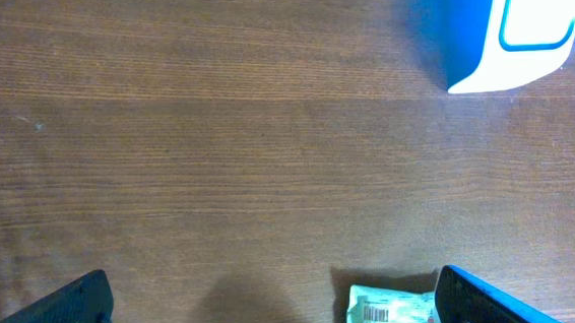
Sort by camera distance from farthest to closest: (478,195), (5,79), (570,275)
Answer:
(570,275)
(478,195)
(5,79)

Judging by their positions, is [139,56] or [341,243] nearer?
[139,56]

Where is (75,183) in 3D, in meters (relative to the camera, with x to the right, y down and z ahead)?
(-0.182, 0.019, 0.275)

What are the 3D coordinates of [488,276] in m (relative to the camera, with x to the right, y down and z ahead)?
(0.217, 0.125, 0.358)

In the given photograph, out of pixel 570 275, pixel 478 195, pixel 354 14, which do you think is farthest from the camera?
pixel 570 275

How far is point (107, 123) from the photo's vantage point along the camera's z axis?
28.1 centimetres

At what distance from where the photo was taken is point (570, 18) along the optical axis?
28.7 cm

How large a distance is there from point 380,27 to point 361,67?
46 mm

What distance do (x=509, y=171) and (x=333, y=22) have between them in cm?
24.8

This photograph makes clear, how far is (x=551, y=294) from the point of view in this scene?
376 mm

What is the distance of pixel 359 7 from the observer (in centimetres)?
33.1

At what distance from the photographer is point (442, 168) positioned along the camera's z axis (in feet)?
1.142

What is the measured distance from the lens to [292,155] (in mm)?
315

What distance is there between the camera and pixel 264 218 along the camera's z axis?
30.8 cm

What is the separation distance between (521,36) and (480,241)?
205 mm

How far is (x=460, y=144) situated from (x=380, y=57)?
0.126 metres

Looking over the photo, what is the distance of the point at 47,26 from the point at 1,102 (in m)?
0.073

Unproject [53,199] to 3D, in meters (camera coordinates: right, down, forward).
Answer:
(-0.199, 0.032, 0.271)

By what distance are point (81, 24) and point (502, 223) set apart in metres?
0.459

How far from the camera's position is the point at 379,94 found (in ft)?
1.096

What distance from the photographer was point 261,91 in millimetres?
309

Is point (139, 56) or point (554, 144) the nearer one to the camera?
point (139, 56)

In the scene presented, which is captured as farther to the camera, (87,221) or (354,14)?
(354,14)
